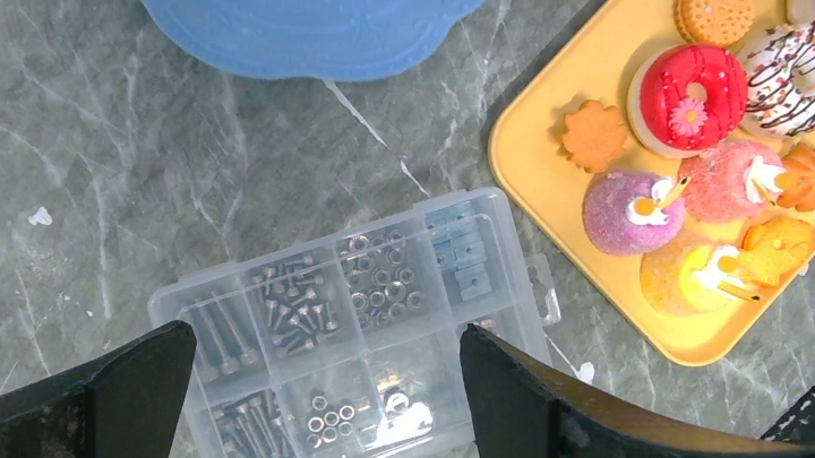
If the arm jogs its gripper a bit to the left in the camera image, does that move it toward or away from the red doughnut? away from
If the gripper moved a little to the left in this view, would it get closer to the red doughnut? no
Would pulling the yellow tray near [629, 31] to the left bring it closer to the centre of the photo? yes
